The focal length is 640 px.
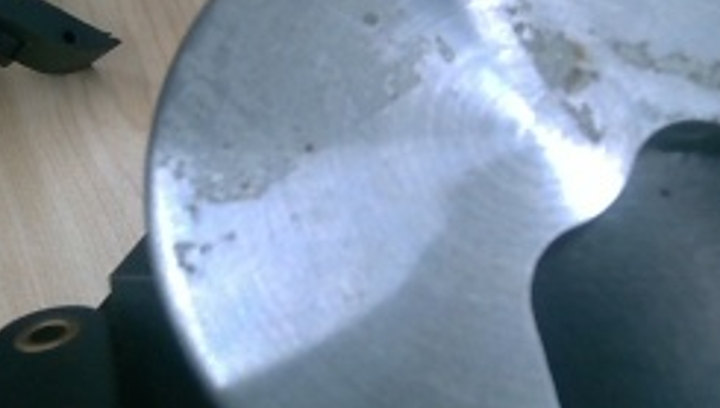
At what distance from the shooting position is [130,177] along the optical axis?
0.632 feet

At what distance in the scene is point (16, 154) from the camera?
0.636 feet

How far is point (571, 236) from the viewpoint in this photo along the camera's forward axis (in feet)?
0.209

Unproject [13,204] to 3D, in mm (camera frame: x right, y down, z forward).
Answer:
(-98, 0, 187)

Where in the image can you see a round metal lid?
(533,189)

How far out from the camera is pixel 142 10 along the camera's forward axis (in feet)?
0.725

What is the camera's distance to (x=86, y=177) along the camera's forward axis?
19.1cm

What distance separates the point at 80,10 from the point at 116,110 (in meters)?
0.046

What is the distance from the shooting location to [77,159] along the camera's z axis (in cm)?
19.4

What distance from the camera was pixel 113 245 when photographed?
18.4 centimetres

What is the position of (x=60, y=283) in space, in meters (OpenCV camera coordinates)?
(-0.081, 0.021, 0.179)

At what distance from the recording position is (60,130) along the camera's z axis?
19.8 centimetres
